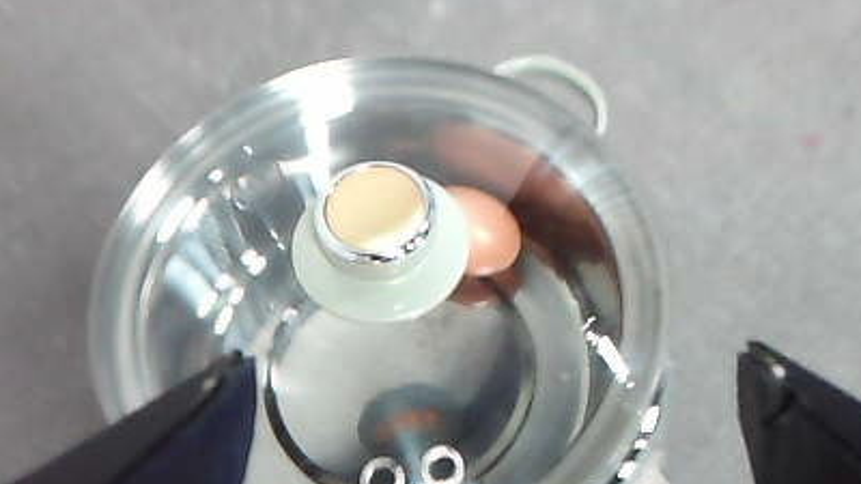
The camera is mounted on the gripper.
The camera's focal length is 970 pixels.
### is the lid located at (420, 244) more right than the gripper fingers
nope

### How far must I push the gripper forward so the fingertips line up with the lid?
0.220 metres

### how far till the fingertips are even with the egg located at (496, 239)
0.340 metres

